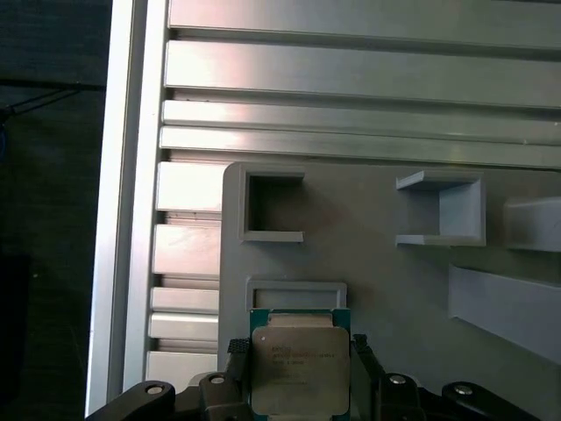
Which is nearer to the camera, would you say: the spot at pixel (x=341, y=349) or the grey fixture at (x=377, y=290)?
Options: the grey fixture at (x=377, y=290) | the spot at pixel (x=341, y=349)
the spot at pixel (x=341, y=349)
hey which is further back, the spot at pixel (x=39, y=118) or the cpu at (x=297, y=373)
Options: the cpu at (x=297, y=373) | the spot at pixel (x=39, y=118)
the spot at pixel (x=39, y=118)
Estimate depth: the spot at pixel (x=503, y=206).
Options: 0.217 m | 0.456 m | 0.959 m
0.217 m
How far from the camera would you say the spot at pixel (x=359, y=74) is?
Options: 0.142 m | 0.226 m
0.226 m
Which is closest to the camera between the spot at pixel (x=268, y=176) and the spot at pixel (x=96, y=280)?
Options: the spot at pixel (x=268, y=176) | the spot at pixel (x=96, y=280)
the spot at pixel (x=268, y=176)
